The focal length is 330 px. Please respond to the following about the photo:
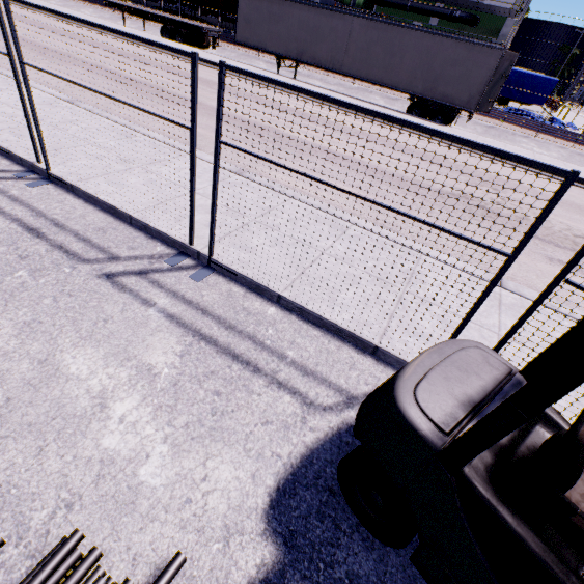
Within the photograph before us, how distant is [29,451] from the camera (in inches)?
92.2

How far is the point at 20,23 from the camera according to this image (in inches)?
655

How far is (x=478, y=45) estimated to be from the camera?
49.7 ft

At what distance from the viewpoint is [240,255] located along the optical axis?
4398mm

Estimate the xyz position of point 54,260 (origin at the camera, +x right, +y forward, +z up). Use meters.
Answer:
(-2.77, 3.83, 0.37)

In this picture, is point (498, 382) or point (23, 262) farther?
point (23, 262)

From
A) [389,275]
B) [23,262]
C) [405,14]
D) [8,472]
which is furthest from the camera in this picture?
[405,14]

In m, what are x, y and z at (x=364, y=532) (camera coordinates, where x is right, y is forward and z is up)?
(0.51, 2.40, -1.70)

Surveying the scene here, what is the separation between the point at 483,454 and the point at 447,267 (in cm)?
401

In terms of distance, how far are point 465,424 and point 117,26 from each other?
30.0m

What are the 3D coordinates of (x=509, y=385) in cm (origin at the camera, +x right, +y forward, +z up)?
(139, 216, -60)

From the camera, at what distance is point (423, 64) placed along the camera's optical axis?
16518 millimetres

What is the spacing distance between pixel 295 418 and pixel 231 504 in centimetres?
83

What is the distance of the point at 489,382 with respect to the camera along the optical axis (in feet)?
6.90

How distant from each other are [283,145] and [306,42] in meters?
13.8

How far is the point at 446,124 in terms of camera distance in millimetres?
17251

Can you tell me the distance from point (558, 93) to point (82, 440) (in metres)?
98.1

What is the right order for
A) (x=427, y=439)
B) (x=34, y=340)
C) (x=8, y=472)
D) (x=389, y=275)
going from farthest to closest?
(x=389, y=275), (x=34, y=340), (x=8, y=472), (x=427, y=439)

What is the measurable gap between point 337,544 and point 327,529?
0.34 ft

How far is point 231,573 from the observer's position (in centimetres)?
208

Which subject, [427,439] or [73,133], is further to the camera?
[73,133]

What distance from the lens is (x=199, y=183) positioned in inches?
230

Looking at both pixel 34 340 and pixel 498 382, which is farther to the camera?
pixel 34 340
